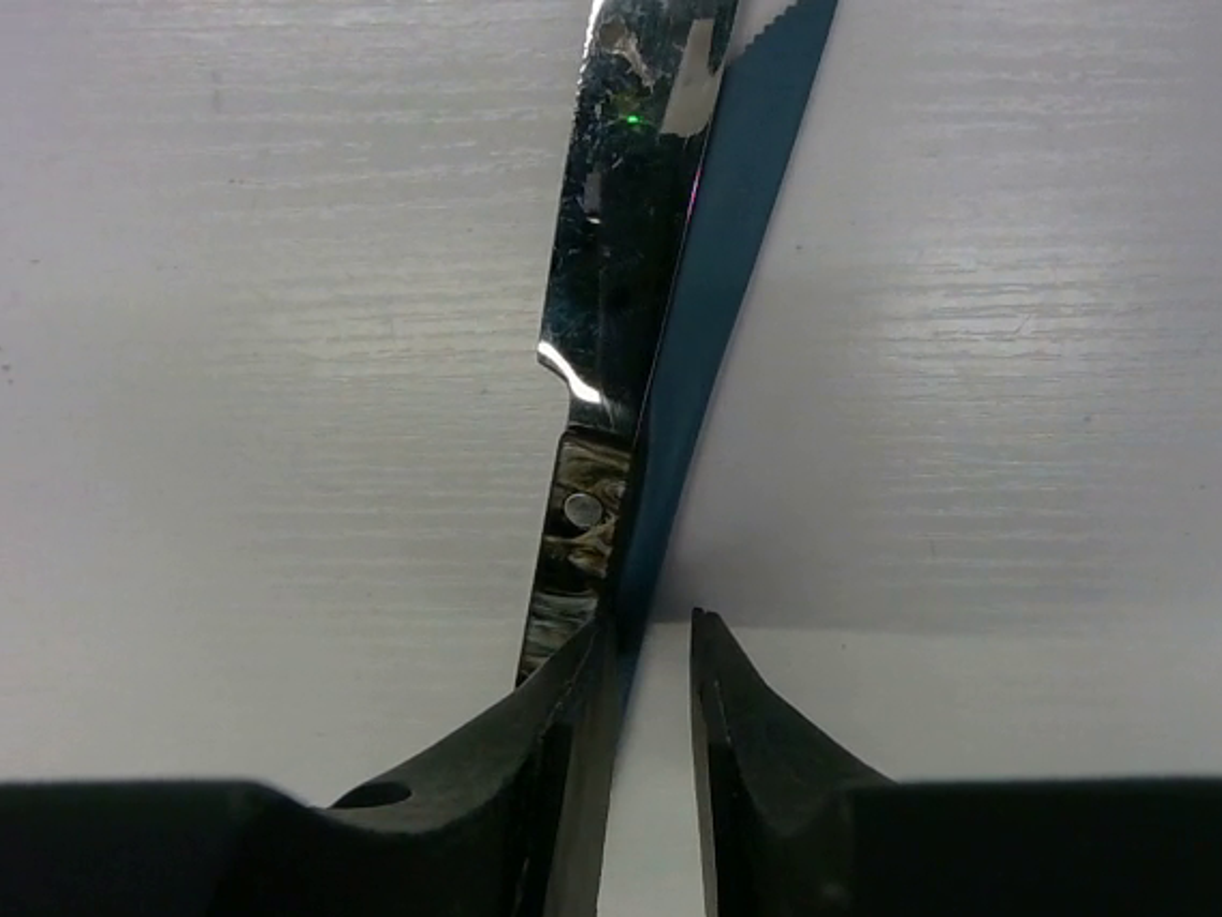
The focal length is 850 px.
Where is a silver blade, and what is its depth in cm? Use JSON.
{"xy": [651, 52], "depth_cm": 10.6}
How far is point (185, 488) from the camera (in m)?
0.150
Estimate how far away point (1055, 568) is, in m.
0.144
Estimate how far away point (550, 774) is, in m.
0.082
